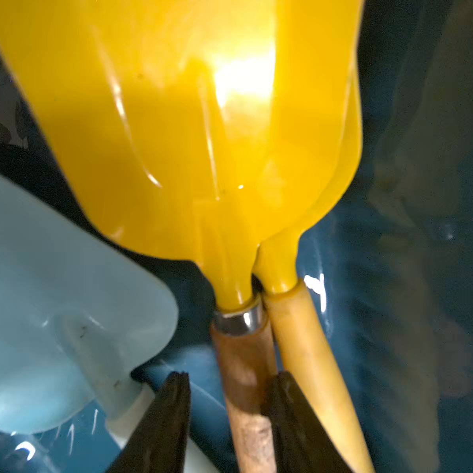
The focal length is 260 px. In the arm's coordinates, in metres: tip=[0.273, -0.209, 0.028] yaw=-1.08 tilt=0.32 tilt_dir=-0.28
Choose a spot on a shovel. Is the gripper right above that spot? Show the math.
Shovel: at (27, 317)
Where the gripper would land: (230, 384)
Offset right in the picture ≈ -0.062 m
Offset up in the picture ≈ 0.030 m
Picture right, in the arm's axes = (cos(yaw), sin(yaw)) = (cos(-1.08), sin(-1.08)) = (0.471, -0.882)
Picture up, in the arm's axes = (-sin(yaw), cos(yaw)) = (0.882, 0.471)
Move = offset right × picture right + offset up × picture up = -0.062 × (0.471, -0.882) + 0.030 × (0.882, 0.471) = (-0.003, 0.069) m
Goal = tip + move = (0.273, -0.209) + (-0.003, 0.069) = (0.270, -0.140) m
Distance to move = √((-0.003)² + 0.069²) = 0.069 m
Lined up (within 0.02 m)? 0.069 ≥ 0.02, so no
